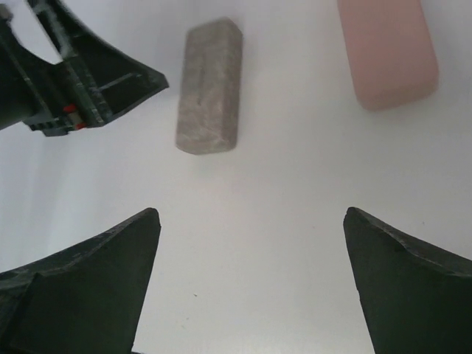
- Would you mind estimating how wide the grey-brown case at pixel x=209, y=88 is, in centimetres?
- Close to 7.2 cm.
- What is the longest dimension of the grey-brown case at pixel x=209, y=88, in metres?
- Around 0.162 m long.
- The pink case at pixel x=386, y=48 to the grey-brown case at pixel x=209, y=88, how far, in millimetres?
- ~187 mm
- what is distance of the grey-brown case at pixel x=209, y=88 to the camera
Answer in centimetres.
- About 35.9 cm from the camera.
